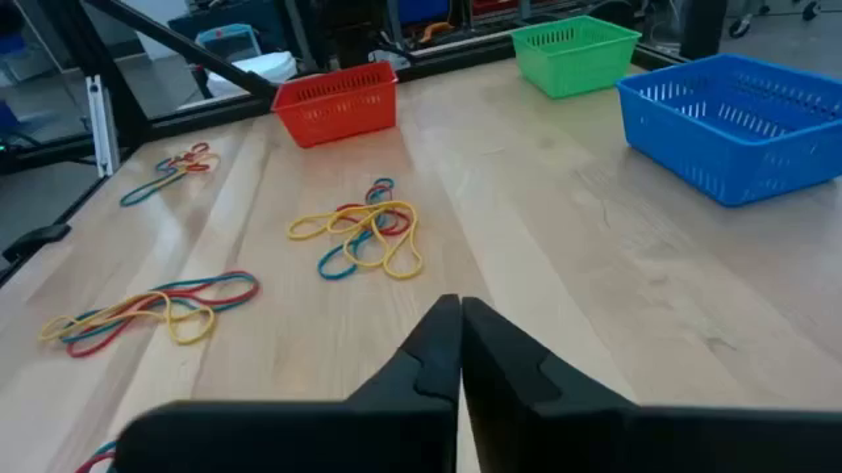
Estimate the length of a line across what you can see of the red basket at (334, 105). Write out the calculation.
Real size ≈ 13.8 cm
Opposite edges: (280, 118), (395, 92)
Size in the image = √((395 - 280)² + (118 - 92)²) = 118 px
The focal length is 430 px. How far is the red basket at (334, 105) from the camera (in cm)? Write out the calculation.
Depth = focal length × real size / size in the image = 430 × 13.8 / 118 = 50.3 cm
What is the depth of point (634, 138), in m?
0.377
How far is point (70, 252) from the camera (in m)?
0.419
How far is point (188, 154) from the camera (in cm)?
58.3
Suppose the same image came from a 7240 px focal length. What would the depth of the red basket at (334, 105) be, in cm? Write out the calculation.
Depth = focal length × real size / size in the image = 7240 × 13.8 / 118 = 846.7 cm
